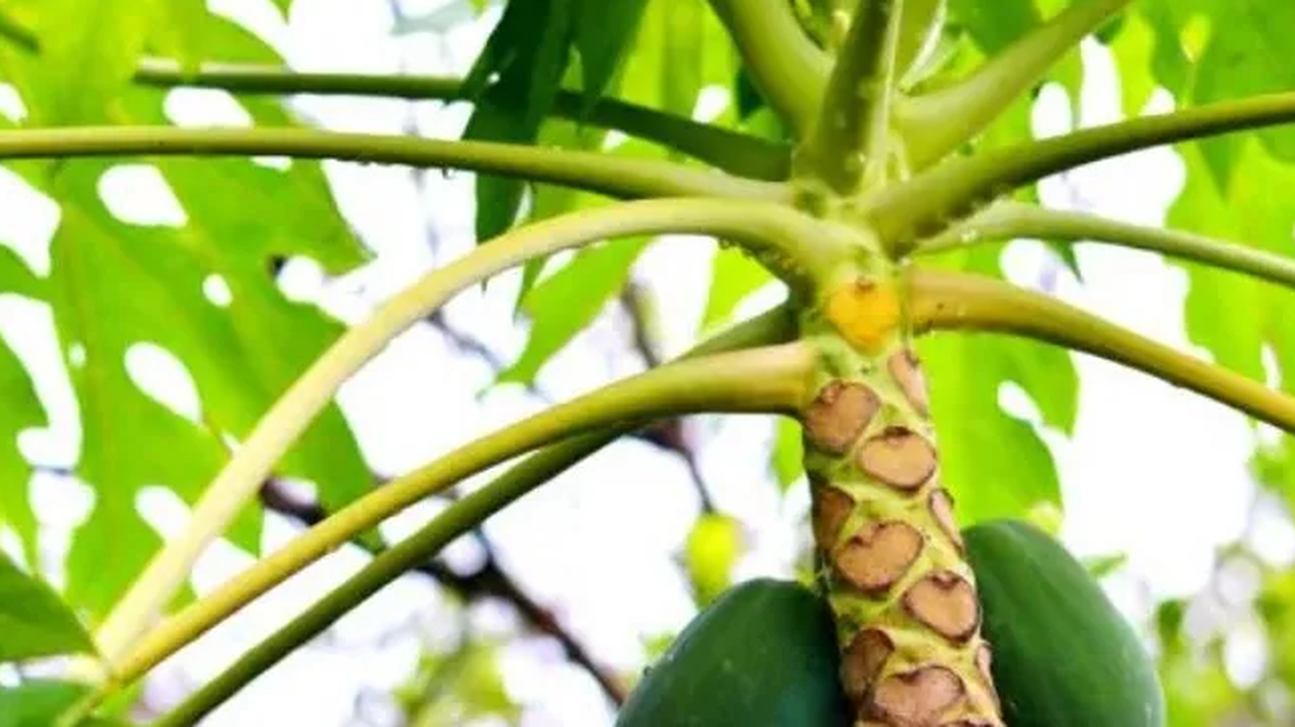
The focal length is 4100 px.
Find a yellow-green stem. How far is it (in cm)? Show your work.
Position in the image: (405, 314)
Edge pixels: (100, 633), (778, 206)
Apparent span = √((778 − 100)² + (633 − 206)²) = 801 px
Physical span ≈ 37.2 cm
Distance from the camera = focal length × physical span / apparent span = 4100 × 37.2 / 801 = 190.4 cm
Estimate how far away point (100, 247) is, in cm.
278.3
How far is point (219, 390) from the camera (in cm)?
277.1
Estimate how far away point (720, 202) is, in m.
2.101
